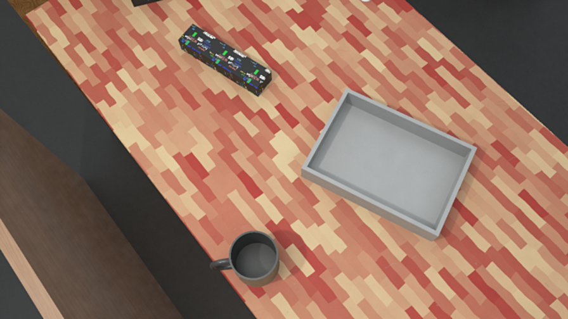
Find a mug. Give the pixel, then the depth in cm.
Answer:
(251, 259), 90.8 cm

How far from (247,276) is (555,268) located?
54.0 centimetres

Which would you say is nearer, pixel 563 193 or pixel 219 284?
pixel 563 193

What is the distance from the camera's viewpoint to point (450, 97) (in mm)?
1022

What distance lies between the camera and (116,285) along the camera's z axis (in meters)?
1.069

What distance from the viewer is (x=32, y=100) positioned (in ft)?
6.266

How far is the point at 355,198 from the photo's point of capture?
920mm

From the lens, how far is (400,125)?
98.9 centimetres

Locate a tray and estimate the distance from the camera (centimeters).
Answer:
(389, 164), 97.0 centimeters

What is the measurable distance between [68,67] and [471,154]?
0.815 m

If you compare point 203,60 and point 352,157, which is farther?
point 203,60

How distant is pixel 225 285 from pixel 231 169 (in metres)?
0.794

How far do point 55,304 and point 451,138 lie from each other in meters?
0.700

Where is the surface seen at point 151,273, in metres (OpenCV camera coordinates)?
(-0.434, 0.372, 1.677)

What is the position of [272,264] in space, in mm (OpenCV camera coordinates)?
(-20, 185, 905)

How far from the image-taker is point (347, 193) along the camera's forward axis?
0.920 meters

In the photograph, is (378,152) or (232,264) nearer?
(232,264)

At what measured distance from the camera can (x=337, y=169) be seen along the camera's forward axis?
3.174ft

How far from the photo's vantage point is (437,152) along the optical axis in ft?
3.204

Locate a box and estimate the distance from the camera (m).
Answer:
[225,60], 1.017 m
